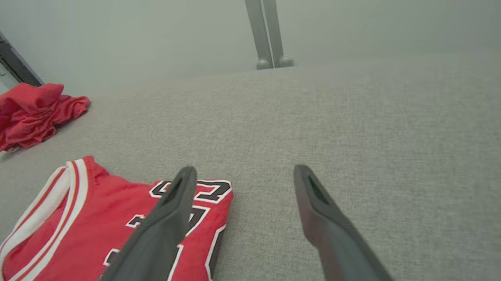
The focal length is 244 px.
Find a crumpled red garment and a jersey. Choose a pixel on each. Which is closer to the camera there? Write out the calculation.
Crumpled red garment: pixel (25, 116), depth ≈ 41.3 cm
Jersey: pixel (83, 233), depth ≈ 20.9 cm
Comparison: 20.9 < 41.3
Closer to the camera: jersey
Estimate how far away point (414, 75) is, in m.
0.28
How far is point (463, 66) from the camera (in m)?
0.27
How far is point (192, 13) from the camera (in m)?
0.69
